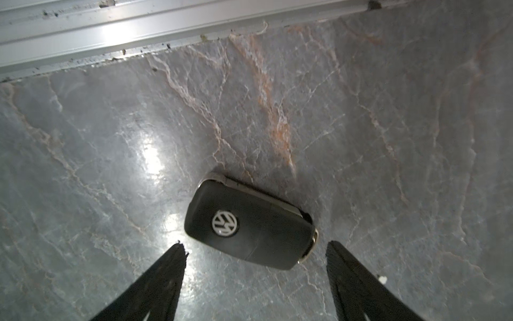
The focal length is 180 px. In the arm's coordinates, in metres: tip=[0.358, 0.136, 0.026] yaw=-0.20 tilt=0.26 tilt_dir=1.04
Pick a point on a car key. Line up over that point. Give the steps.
Car key: pixel (250, 225)
Spot straight below the gripper: (256, 255)
Gap right in the picture: about -0.003 m
Gap up in the picture: about 0.020 m
Picture right, in the arm's axes = (cos(yaw), sin(yaw)) = (cos(-0.20), sin(-0.20)) = (0.980, -0.199)
Picture up, in the arm's axes = (-sin(yaw), cos(yaw)) = (0.199, 0.980)
Move = gap right * picture right + gap up * picture up = -0.003 * (0.980, -0.199) + 0.020 * (0.199, 0.980) = (0.001, 0.020) m
New position = tip + move = (0.358, 0.136) + (0.001, 0.020) = (0.359, 0.156) m
Length of the move = sqrt(0.001^2 + 0.020^2) = 0.02002 m
Already lined up (within 0.02 m)? 0.02002 >= 0.02, so no
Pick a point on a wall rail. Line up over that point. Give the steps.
Wall rail: pixel (111, 30)
Spot straight below the gripper: (256, 255)
Gap right in the picture: about -0.066 m
Gap up in the picture: about 0.106 m
Picture right, in the arm's axes = (cos(yaw), sin(yaw)) = (cos(-0.20), sin(-0.20)) = (0.980, -0.199)
Picture up, in the arm's axes = (-sin(yaw), cos(yaw)) = (0.199, 0.980)
Move = gap right * picture right + gap up * picture up = -0.066 * (0.980, -0.199) + 0.106 * (0.199, 0.980) = (-0.044, 0.117) m
New position = tip + move = (0.358, 0.136) + (-0.044, 0.117) = (0.314, 0.253) m
Length of the move = sqrt((-0.044)^2 + 0.117^2) = 0.125 m
Already lined up (within 0.02 m)? 0.125 >= 0.02, so no
